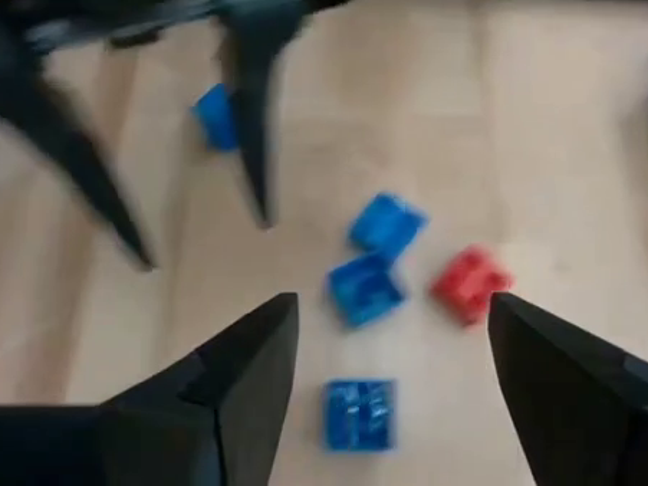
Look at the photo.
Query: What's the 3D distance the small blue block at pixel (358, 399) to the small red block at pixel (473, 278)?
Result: It's about 3.4 inches.
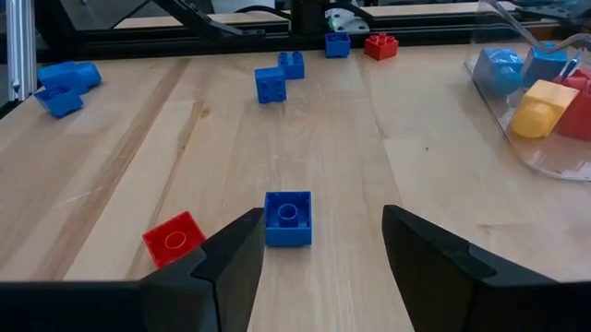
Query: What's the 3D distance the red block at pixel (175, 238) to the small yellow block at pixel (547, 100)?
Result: It's about 12.5 inches.
